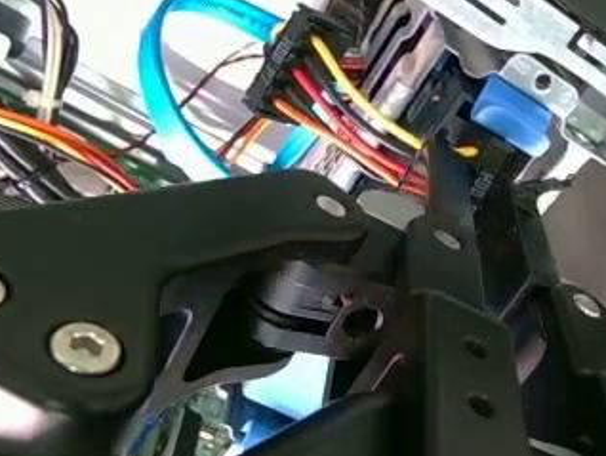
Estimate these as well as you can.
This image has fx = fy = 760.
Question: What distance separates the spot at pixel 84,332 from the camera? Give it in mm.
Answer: Approximately 75mm.

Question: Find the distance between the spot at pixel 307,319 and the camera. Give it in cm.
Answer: The depth is 11.2cm.

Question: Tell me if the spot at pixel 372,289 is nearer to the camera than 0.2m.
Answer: yes

